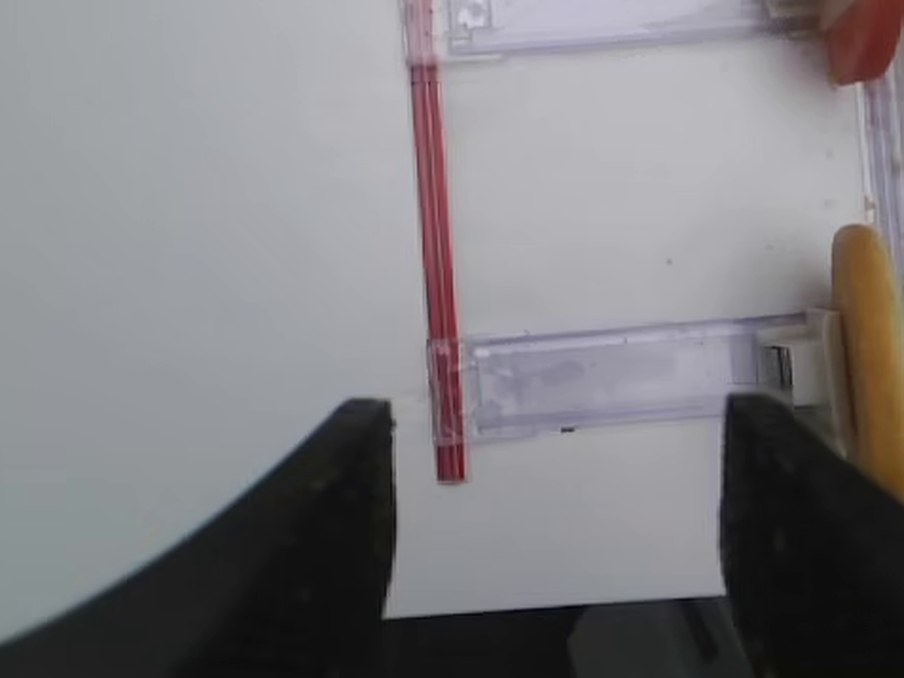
- Fingers up or down in cam image for the tomato slice: up
- the tomato slice lateral displacement from the gripper axis: right: 0.10 m
- sensor-to-tomato slice distance: 0.29 m
